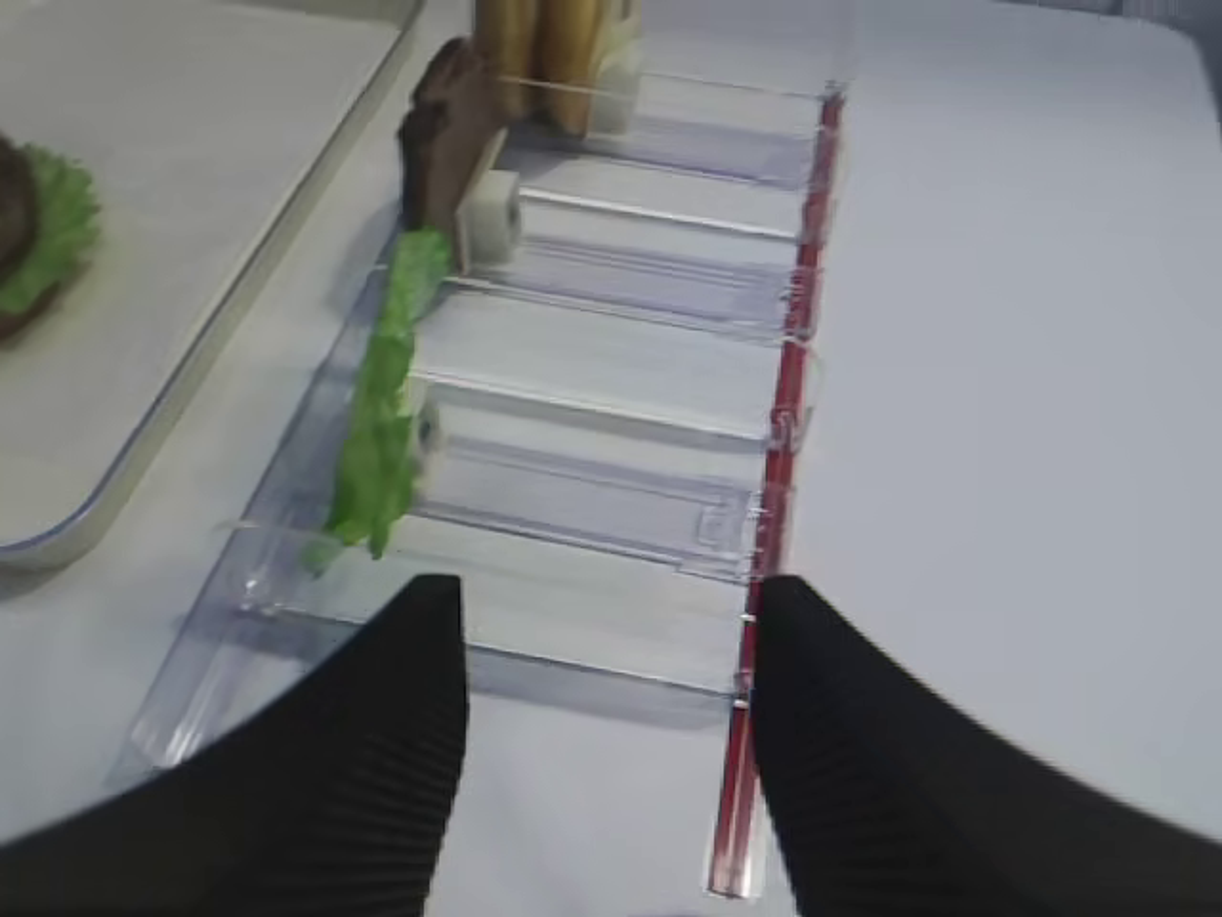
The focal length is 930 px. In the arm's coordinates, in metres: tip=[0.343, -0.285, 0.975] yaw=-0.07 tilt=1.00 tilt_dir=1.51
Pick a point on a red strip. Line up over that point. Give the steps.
Red strip: pixel (732, 839)
Spot straight below the gripper: (609, 881)
Offset right in the image ≈ 0.036 m
Offset up in the image ≈ 0.012 m
Image right, in the arm's axes = (cos(yaw), sin(yaw)) = (cos(-0.07), sin(-0.07)) = (0.998, -0.070)
Image up, in the arm's axes = (-sin(yaw), cos(yaw)) = (0.070, 0.998)
Move = offset right · image right + offset up · image up = 0.036 · (0.998, -0.070) + 0.012 · (0.070, 0.998) = (0.037, 0.009) m
New position = tip + move = (0.343, -0.285) + (0.037, 0.009) = (0.380, -0.276) m
Length of the move = √(0.037² + 0.009²) = 0.038 m
Lined up before the move (within 0.02 m)? 0.038 ≥ 0.02, so no
